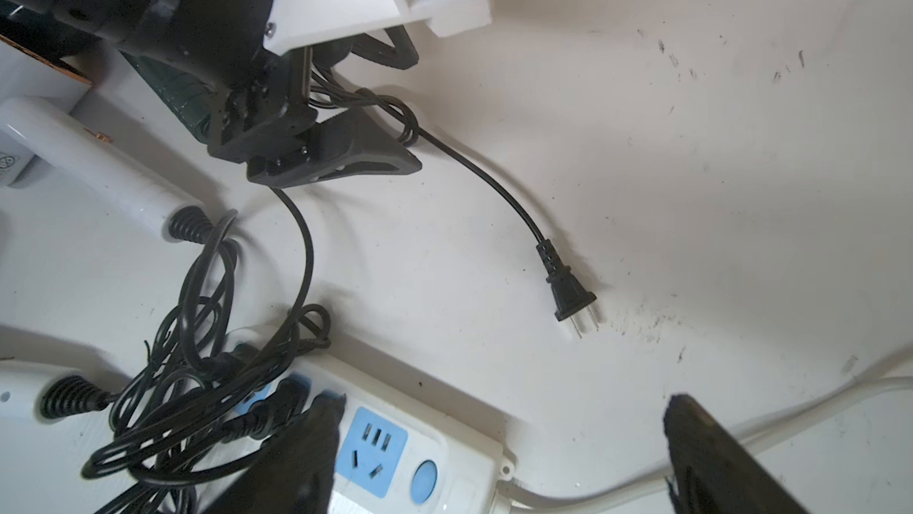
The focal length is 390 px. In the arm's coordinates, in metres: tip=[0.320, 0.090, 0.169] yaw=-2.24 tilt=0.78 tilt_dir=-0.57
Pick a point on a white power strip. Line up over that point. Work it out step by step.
White power strip: pixel (420, 467)
Where the gripper would land: (517, 373)
Offset right in the image ≈ -0.053 m
Offset up in the image ≈ -0.044 m
Image right, in the arm's axes = (cos(yaw), sin(yaw)) = (cos(-2.24), sin(-2.24)) = (-0.620, -0.784)
Image up, in the arm's axes = (-sin(yaw), cos(yaw)) = (0.784, -0.620)
Move = offset right × image right + offset up × image up = -0.053 × (-0.620, -0.784) + (-0.044) × (0.784, -0.620) = (-0.002, 0.069) m
New position = tip + move = (0.320, 0.090) + (-0.002, 0.069) = (0.318, 0.159) m
Distance to move = √((-0.002)² + 0.069²) = 0.069 m
Already lined up (within 0.02 m)? 0.069 ≥ 0.02, so no
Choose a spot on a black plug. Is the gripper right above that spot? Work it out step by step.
Black plug: pixel (573, 295)
Where the gripper would land: (517, 373)
Offset right in the image ≈ 0.036 m
Offset up in the image ≈ 0.044 m
Image right, in the arm's axes = (cos(yaw), sin(yaw)) = (cos(-2.24), sin(-2.24)) = (-0.620, -0.784)
Image up, in the arm's axes = (-sin(yaw), cos(yaw)) = (0.784, -0.620)
Move = offset right × image right + offset up × image up = 0.036 × (-0.620, -0.784) + 0.044 × (0.784, -0.620) = (0.012, -0.056) m
New position = tip + move = (0.320, 0.090) + (0.012, -0.056) = (0.332, 0.034) m
Distance to move = √(0.012² + (-0.056)²) = 0.057 m
Lined up (within 0.02 m)? 0.057 ≥ 0.02, so no
